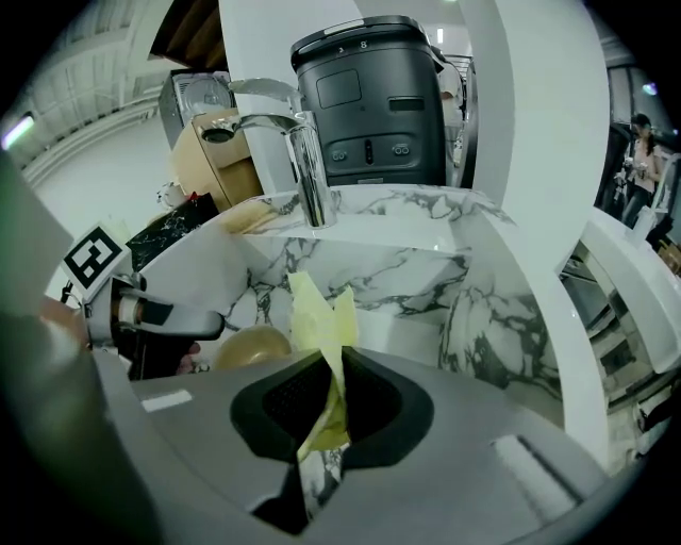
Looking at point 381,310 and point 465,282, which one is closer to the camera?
point 465,282

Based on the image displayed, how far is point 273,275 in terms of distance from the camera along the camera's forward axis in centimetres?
31.1

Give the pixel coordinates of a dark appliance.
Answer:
[372, 96]

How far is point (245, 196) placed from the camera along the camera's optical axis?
680mm

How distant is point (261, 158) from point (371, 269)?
73.4cm

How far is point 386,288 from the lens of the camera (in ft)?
0.682

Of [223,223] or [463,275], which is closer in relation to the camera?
[463,275]

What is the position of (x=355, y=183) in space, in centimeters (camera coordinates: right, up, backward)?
(6.8, 34.3, -59.2)

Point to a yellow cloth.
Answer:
(318, 342)

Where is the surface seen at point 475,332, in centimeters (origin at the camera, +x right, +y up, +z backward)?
(11.1, -5.1, -10.2)

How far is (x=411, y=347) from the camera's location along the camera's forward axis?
198 millimetres

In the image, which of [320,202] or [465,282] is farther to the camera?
[320,202]

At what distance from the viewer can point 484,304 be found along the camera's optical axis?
96 millimetres

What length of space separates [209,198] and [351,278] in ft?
2.572

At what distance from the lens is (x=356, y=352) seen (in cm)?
9.4

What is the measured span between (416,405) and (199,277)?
1.140 feet

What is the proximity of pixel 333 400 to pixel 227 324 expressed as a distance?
285mm

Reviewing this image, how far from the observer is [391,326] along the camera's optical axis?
0.751 feet

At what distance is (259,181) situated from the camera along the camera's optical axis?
0.711 m
